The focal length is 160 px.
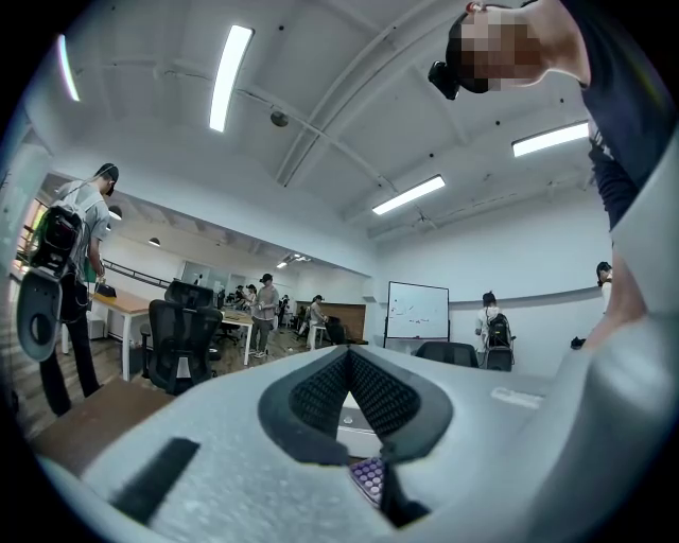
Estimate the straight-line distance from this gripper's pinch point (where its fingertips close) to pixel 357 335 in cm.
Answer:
436.4

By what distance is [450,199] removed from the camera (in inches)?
99.28

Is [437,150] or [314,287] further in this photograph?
[314,287]

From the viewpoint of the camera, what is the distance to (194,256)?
3.899 m

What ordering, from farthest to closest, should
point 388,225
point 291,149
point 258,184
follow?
1. point 388,225
2. point 258,184
3. point 291,149

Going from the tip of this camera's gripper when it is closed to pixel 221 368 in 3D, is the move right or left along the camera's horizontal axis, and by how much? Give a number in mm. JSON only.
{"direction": "left", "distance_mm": 1721}

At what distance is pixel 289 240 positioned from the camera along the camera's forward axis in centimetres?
280.4

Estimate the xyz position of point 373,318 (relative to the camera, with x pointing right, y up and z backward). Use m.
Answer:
(0.775, -1.174, -3.729)

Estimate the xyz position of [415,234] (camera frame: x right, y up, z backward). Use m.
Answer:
(1.663, 0.801, -3.395)

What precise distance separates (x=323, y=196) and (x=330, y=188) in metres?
0.331

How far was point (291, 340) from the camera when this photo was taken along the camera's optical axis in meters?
4.274

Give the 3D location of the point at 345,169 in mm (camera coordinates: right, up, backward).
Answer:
(59, 1732, -2471)

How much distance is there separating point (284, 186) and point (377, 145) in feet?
6.049

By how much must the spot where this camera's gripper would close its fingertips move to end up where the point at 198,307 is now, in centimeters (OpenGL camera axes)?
(-92.5, -18.4, -70.4)

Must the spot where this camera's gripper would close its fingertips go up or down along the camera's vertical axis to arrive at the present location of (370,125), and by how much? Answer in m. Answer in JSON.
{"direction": "up", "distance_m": 1.975}

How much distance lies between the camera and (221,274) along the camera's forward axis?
440.0cm

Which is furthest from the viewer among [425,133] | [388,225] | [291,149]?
[388,225]

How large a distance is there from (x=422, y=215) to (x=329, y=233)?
6.188 feet

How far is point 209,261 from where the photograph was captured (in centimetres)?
415.3

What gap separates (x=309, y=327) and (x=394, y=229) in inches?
129.21

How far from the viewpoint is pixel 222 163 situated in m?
2.113

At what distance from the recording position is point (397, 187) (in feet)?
8.409

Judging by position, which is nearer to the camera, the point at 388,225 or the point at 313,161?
the point at 313,161

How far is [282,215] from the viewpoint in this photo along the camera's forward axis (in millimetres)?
2772

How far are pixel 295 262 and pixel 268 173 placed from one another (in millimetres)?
3036

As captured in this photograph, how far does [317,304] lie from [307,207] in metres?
2.422
